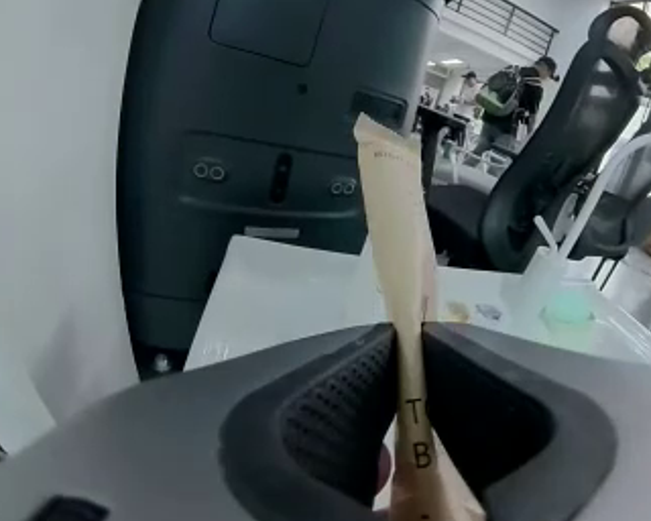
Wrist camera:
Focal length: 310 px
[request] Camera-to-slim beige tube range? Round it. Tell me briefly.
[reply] Approximately 11 cm.
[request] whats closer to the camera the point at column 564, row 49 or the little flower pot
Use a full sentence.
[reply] I can't tell, because I don't see any little flower pot.
